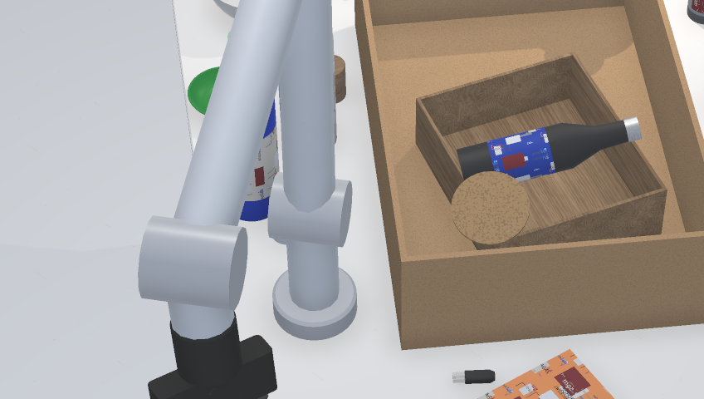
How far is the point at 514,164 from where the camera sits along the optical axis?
2.647 meters

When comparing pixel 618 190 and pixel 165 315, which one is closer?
pixel 618 190

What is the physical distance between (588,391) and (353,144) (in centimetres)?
52.7

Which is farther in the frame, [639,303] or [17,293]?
[17,293]

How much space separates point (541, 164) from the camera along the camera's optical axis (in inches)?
104.25

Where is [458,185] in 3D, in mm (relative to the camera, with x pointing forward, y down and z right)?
(2737, -18, 139)

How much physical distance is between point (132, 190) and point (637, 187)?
1407 millimetres

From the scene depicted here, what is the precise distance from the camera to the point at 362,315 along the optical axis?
2676mm

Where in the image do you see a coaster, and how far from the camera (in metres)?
(490, 208), 2.626 metres

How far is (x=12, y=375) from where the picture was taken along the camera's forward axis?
3.651 meters

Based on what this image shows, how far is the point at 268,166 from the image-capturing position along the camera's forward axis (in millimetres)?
2724

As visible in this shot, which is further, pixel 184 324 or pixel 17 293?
pixel 17 293

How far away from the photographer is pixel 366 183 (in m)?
2.830

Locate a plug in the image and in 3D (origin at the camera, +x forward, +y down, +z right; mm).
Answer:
(474, 376), at (2592, 219, 151)

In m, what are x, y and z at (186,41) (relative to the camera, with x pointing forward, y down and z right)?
(3.022, -0.226, -0.238)

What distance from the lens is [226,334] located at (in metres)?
2.044

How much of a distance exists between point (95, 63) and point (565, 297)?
5.916ft

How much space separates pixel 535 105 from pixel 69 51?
1537mm

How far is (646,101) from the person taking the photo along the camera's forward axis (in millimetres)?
2919
